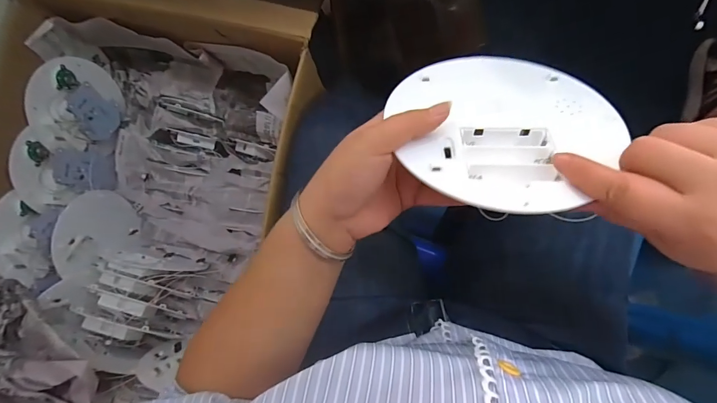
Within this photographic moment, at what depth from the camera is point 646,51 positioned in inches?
36.52

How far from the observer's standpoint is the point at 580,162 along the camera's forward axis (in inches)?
8.11

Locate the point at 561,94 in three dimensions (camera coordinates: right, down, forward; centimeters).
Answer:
(14.3, -7.6, 26.5)

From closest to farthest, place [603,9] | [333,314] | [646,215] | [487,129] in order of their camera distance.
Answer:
[646,215] < [487,129] < [333,314] < [603,9]

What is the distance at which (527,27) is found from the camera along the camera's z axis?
0.97 metres

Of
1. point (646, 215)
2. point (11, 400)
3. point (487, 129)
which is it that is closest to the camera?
point (646, 215)

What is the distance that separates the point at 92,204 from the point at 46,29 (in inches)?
9.39

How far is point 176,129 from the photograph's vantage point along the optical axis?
2.012 ft

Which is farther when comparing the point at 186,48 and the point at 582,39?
the point at 582,39

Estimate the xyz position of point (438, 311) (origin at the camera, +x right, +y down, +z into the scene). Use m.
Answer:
(0.081, 0.110, 0.376)

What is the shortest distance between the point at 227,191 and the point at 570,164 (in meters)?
0.52

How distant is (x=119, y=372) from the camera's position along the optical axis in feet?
1.57

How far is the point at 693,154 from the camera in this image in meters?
0.18

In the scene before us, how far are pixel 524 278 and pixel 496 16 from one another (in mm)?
794

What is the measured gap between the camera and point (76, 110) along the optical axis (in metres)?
0.52

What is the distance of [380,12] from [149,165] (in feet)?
1.66

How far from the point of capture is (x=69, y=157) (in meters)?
0.53

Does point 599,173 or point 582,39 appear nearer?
point 599,173

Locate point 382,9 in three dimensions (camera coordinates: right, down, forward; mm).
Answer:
(46, -371, 724)

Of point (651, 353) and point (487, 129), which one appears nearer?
point (487, 129)

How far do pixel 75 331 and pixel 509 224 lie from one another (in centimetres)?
61.2

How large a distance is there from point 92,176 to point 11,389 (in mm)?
283

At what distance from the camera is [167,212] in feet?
2.02
